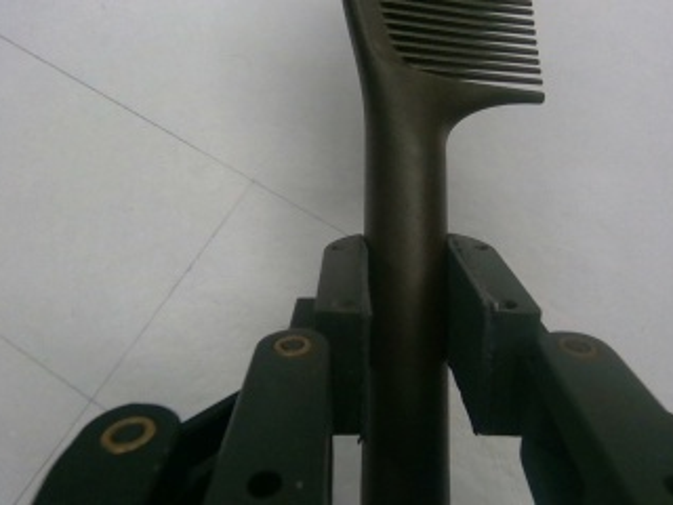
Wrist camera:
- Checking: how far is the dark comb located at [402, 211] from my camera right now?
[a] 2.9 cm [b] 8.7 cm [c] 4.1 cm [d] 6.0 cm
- b
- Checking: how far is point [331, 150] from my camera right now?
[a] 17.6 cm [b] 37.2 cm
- a
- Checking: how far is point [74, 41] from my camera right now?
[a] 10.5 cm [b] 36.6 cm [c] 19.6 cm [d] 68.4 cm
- c
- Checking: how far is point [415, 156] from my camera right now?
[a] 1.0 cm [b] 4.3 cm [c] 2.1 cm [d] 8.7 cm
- d
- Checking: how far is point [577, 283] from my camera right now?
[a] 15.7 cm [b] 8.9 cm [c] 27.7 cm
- a
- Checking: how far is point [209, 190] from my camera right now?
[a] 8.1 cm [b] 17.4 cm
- b
